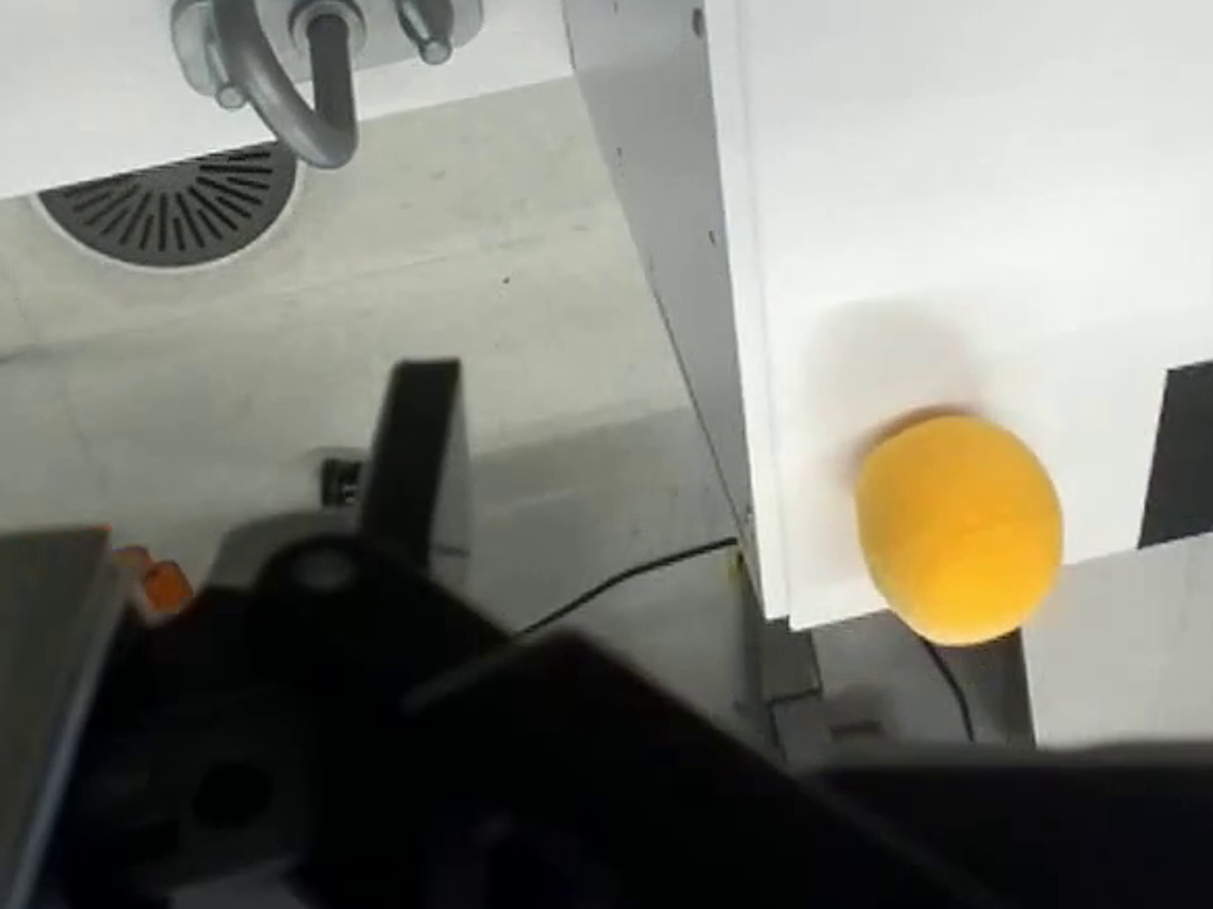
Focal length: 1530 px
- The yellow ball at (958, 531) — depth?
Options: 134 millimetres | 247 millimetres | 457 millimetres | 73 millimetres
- 457 millimetres
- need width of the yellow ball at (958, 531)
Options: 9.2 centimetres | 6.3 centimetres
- 6.3 centimetres
